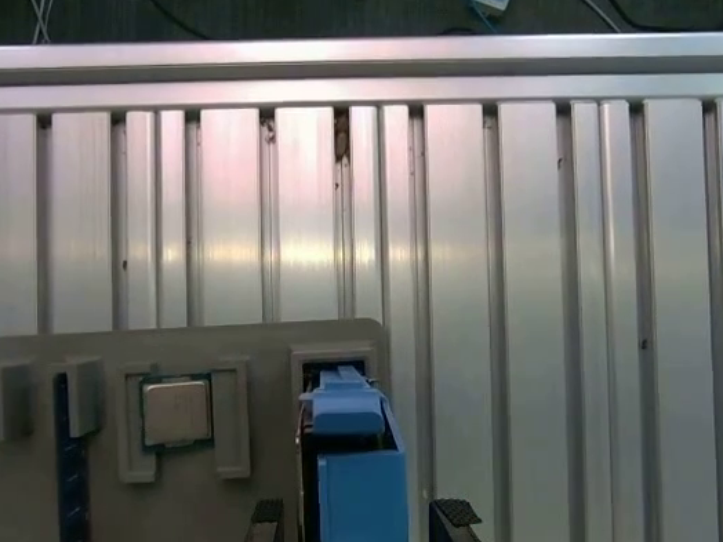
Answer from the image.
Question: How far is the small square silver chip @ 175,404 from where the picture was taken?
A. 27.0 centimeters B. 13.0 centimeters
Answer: A

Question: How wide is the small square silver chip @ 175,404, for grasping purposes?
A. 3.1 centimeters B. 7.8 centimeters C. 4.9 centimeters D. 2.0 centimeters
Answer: A

